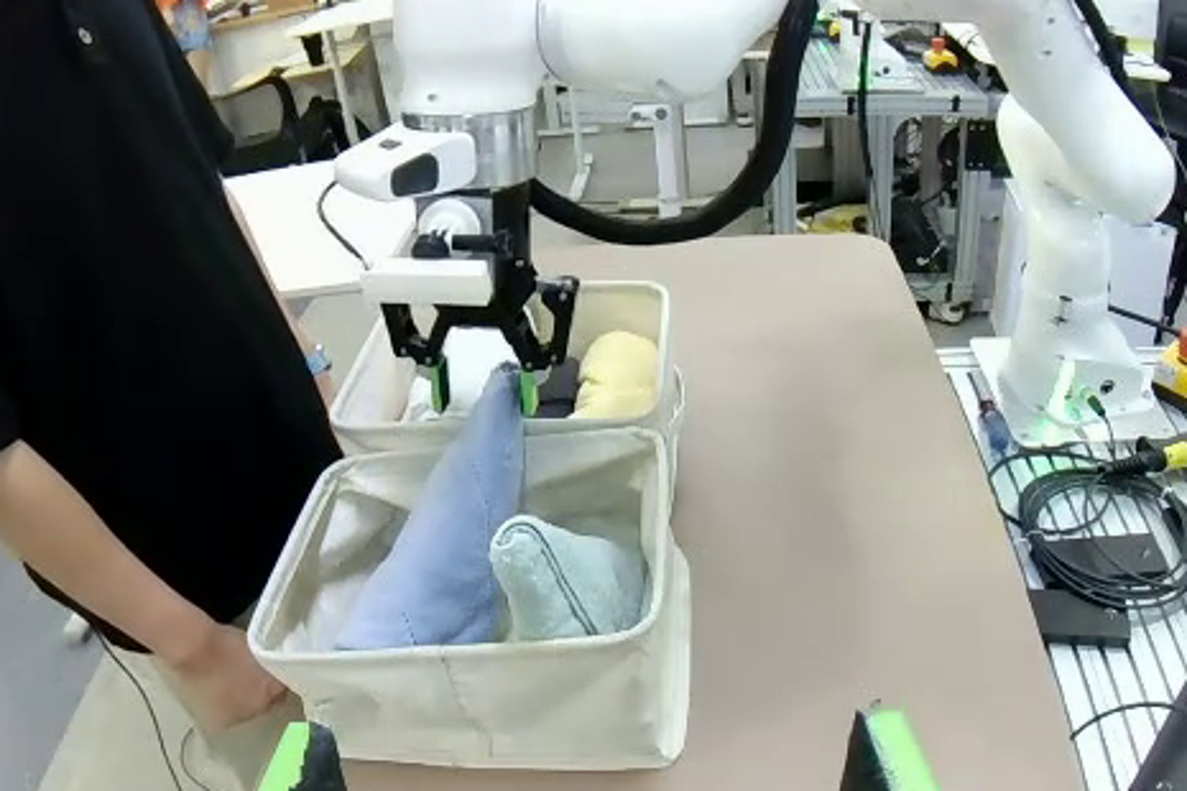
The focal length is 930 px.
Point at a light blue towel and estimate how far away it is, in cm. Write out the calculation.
Position in the image: (570, 583)
Edges: (569, 532), (569, 636)
Size in pixels = 636 - 532 = 104 px
Real size ≈ 6.4 cm
Distance = focal length · real size / size in pixels = 930 · 6.4 / 104 = 57.2 cm
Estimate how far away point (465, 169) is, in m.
0.533
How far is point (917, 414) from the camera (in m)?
0.883
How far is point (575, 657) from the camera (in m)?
0.545
